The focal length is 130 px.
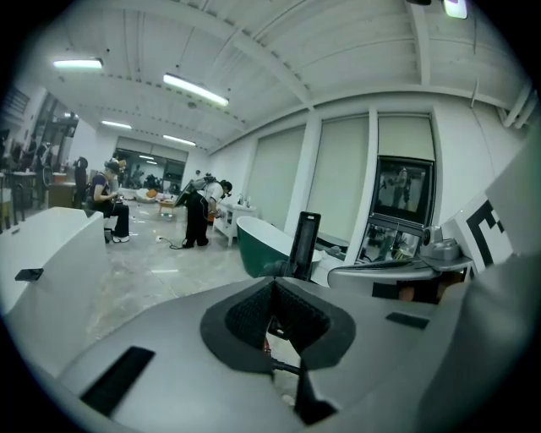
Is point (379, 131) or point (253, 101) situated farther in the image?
point (253, 101)

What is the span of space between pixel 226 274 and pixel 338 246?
5.984 ft

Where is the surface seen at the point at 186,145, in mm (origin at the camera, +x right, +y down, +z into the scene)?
(-3159, -2526, 3826)

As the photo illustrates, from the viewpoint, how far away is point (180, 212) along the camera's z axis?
144.14 inches

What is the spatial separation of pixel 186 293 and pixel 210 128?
437.5 centimetres

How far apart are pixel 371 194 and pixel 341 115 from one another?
4.672 feet

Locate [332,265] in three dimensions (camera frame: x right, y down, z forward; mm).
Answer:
(730, 616, 1413)

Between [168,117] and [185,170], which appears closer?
[168,117]

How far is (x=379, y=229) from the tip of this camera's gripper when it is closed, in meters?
1.82

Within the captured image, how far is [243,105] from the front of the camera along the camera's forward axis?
86.50 inches

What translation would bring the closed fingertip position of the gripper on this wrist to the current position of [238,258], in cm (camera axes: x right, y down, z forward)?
(-55.3, 65.4, 185.3)

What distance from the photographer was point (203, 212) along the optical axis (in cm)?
185.0

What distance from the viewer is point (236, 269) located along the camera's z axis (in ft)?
5.39

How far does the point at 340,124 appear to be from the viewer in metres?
1.64

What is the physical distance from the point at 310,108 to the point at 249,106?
134.3 centimetres

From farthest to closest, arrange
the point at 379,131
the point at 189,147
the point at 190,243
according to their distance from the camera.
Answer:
1. the point at 189,147
2. the point at 190,243
3. the point at 379,131

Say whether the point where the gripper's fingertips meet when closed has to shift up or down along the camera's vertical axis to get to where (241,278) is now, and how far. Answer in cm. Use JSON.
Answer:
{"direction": "down", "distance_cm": 74.4}

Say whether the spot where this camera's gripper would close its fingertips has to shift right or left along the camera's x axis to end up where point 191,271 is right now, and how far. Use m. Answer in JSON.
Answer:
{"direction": "left", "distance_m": 0.988}

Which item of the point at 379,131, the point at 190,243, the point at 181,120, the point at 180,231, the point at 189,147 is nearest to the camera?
the point at 379,131

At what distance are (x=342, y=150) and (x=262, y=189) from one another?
1725mm

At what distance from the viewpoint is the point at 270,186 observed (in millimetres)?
2594

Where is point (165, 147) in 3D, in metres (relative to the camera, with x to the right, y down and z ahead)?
(-3.936, -2.466, 3.540)

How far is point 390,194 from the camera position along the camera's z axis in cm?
124.2

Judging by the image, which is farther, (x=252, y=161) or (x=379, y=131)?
(x=252, y=161)

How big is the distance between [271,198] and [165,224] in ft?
8.24

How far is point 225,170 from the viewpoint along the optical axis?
3.88 meters

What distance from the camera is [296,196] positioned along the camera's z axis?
194.3 centimetres
